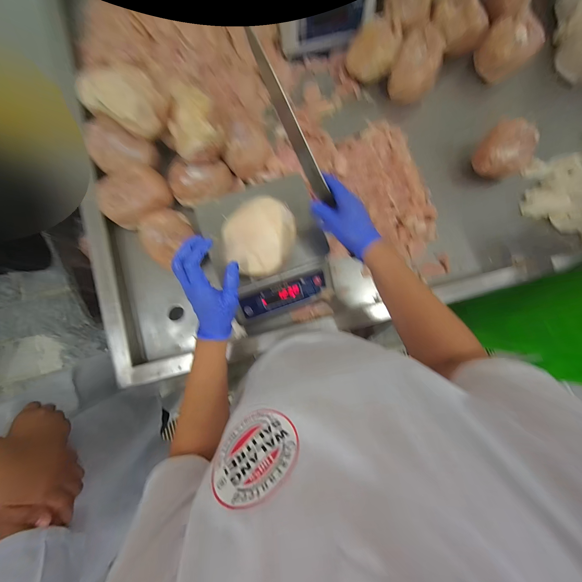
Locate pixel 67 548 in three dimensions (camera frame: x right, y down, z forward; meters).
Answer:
(-0.313, 0.361, 0.351)

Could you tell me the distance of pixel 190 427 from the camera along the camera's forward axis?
1.151 ft

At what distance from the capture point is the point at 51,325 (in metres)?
1.298

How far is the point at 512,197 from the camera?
26.40 inches

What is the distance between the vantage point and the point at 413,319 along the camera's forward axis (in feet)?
1.208

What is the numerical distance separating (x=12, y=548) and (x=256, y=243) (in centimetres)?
49.7

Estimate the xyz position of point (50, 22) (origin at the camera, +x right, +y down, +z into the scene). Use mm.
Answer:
(-586, -654, 609)

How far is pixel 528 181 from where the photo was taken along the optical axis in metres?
0.656

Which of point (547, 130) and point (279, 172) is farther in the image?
point (547, 130)

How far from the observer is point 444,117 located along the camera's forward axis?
0.695 metres

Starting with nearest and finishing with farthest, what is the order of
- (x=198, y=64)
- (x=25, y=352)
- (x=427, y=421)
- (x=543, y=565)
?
(x=543, y=565)
(x=427, y=421)
(x=198, y=64)
(x=25, y=352)

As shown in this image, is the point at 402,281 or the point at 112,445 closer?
the point at 402,281

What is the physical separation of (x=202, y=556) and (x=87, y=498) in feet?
1.771

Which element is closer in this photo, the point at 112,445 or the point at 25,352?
the point at 112,445

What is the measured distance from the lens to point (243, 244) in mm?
399

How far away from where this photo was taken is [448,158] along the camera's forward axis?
682 mm

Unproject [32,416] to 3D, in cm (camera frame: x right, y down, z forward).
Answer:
(-43.0, 20.9, 41.6)

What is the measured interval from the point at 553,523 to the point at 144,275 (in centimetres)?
66.6

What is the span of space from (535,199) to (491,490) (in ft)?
2.629

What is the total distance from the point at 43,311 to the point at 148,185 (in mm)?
1295

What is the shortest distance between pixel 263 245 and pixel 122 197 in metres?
0.349

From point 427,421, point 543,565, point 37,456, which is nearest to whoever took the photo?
point 543,565

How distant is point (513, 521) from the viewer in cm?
13.7
